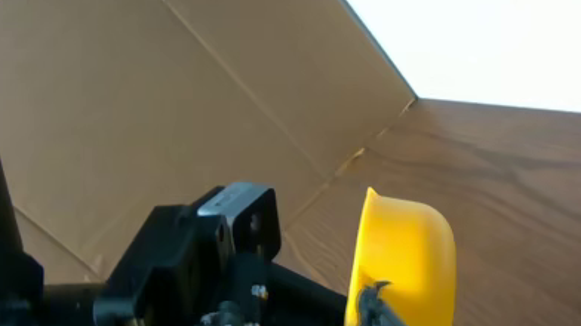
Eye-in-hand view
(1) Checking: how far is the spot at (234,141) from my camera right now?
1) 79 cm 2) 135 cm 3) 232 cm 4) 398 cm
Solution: 1) 79 cm
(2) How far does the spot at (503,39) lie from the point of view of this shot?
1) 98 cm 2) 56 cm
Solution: 2) 56 cm
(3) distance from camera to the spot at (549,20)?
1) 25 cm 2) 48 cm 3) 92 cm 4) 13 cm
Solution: 2) 48 cm
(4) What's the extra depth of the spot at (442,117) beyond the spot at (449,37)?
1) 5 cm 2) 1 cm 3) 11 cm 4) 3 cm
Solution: 3) 11 cm
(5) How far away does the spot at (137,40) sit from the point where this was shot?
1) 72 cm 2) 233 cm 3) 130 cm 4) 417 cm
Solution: 1) 72 cm
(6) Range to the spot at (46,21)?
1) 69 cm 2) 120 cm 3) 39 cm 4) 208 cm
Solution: 1) 69 cm
